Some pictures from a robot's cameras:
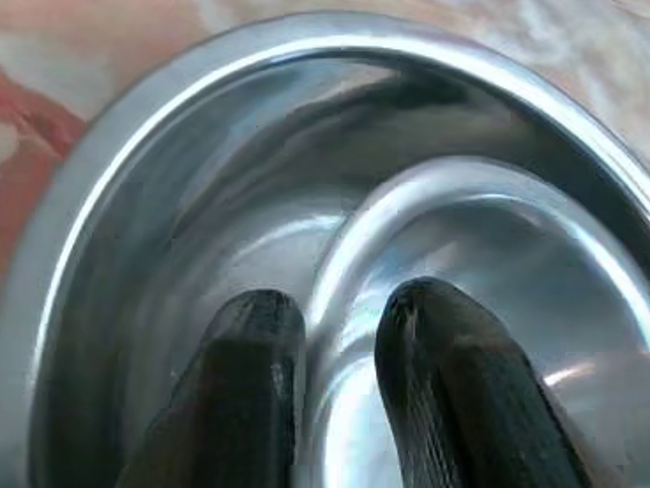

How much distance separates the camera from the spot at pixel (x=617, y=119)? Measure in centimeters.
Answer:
25.9 centimeters.
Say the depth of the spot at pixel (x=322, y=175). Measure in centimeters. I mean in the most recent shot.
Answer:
17.0 centimeters.
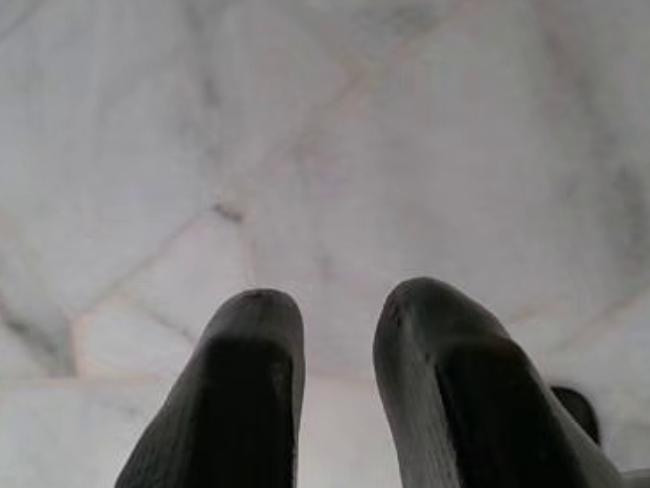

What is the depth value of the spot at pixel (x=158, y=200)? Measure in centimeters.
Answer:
73.4 centimeters.
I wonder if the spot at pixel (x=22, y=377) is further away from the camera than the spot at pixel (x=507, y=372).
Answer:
Yes.
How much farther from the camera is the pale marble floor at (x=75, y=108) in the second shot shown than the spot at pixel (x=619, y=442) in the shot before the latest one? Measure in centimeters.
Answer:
61.7 centimeters.
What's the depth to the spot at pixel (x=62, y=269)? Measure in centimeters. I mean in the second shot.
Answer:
75.0 centimeters.
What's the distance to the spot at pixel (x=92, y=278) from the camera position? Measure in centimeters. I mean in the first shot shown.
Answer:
13.0 centimeters.
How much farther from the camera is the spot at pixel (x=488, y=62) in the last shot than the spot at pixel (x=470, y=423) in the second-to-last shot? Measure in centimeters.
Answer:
61.5 centimeters.
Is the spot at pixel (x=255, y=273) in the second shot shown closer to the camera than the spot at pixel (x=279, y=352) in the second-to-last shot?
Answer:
No.
